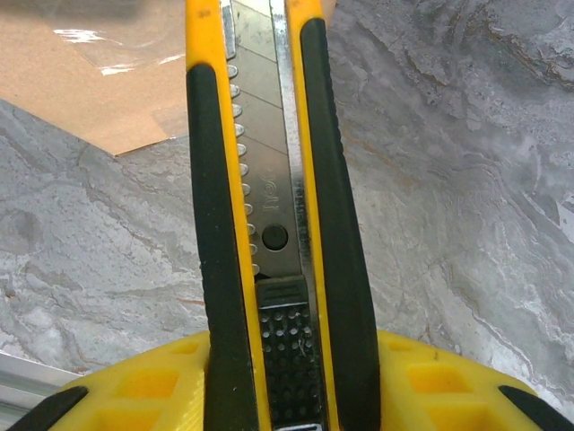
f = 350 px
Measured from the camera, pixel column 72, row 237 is 225 millimetres away.
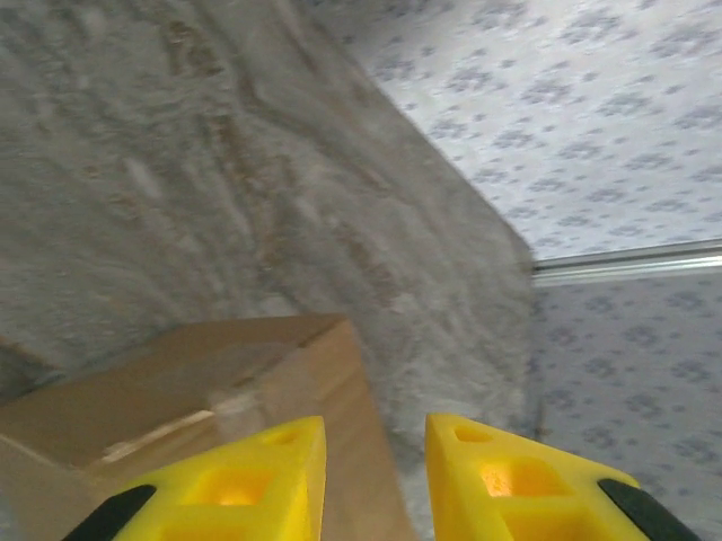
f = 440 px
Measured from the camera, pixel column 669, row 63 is 436 millimetres away.
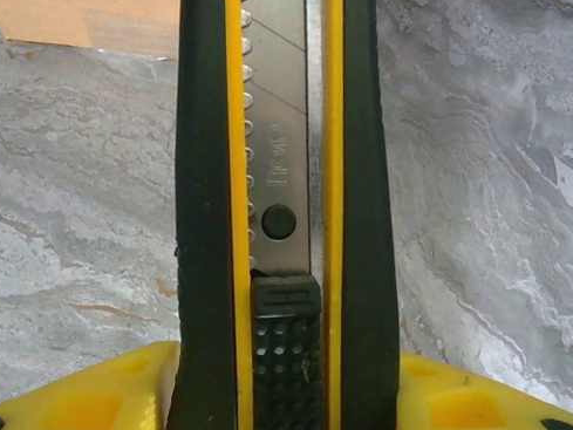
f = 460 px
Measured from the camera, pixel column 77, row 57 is 209 millimetres away.
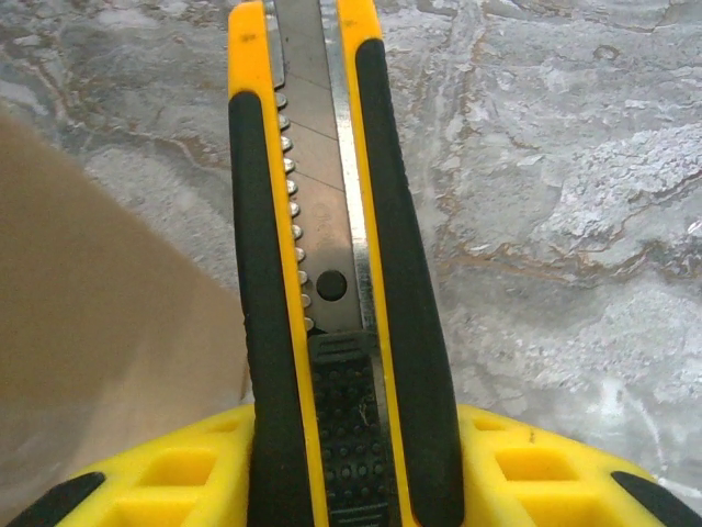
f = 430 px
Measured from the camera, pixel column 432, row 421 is 73 millimetres away.
